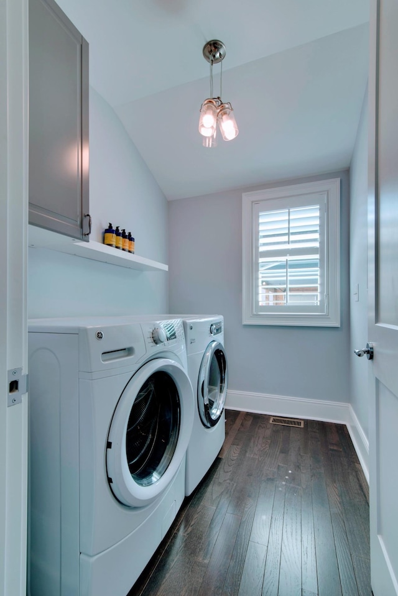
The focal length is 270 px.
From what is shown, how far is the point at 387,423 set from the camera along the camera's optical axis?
2.84 ft

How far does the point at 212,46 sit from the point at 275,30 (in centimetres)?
35

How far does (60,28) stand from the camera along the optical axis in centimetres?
106

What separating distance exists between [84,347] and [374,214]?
3.54 feet

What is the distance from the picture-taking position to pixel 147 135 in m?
2.18

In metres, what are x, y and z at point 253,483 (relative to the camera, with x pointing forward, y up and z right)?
(1.57, -1.10, 0.32)

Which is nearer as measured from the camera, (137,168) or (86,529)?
(86,529)

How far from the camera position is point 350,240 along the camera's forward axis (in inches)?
86.3

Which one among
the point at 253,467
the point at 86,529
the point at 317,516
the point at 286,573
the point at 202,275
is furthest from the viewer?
the point at 202,275

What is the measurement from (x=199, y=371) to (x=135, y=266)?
3.56 feet

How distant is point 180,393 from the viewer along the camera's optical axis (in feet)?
3.94

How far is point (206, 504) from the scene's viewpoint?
1.40 m

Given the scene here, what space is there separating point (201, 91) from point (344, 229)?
1.55 metres

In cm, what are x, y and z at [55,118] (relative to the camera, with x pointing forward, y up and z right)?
(103, 70, -56)

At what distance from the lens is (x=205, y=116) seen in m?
1.44

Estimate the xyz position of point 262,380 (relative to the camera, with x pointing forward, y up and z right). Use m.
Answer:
(2.54, -0.79, 0.61)

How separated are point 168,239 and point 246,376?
5.38ft

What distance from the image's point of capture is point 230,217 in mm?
2662

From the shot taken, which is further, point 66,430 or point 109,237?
point 109,237

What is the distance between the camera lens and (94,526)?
0.78 meters

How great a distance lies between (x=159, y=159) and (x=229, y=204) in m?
0.79

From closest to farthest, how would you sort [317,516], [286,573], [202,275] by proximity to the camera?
1. [286,573]
2. [317,516]
3. [202,275]
